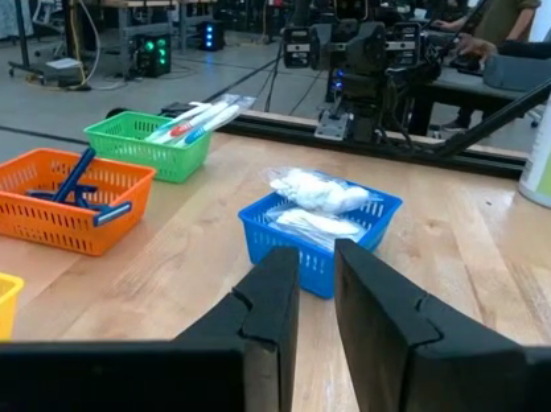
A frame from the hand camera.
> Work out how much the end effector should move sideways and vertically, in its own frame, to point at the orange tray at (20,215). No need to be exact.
It's 25cm left and 11cm down in the gripper's frame.
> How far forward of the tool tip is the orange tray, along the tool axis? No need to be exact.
Estimated 26cm.
